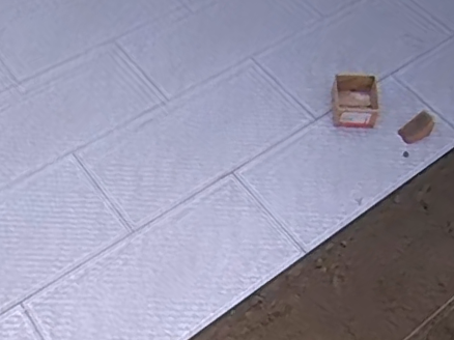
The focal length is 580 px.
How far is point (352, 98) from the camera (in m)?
1.62
